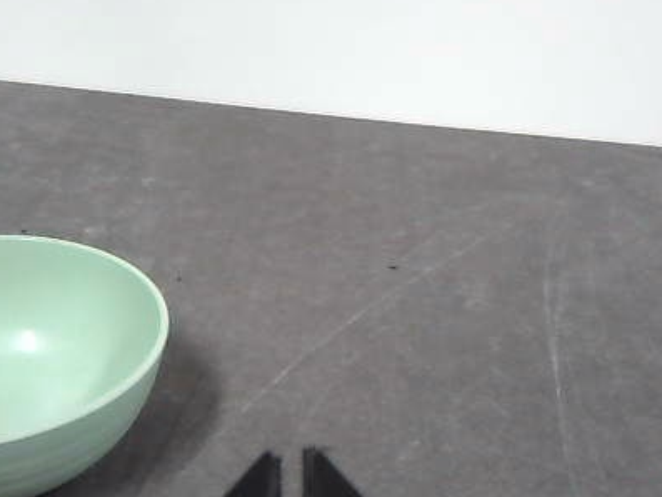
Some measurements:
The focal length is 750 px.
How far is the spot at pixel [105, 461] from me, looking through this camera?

29.4 cm

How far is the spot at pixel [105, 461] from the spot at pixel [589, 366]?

24.9 cm

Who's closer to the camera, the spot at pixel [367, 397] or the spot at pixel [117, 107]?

The spot at pixel [367, 397]

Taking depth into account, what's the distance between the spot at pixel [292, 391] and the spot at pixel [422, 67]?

44.5 cm

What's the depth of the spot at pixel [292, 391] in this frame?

34.8 cm

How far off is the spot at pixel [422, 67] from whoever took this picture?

71.3 cm

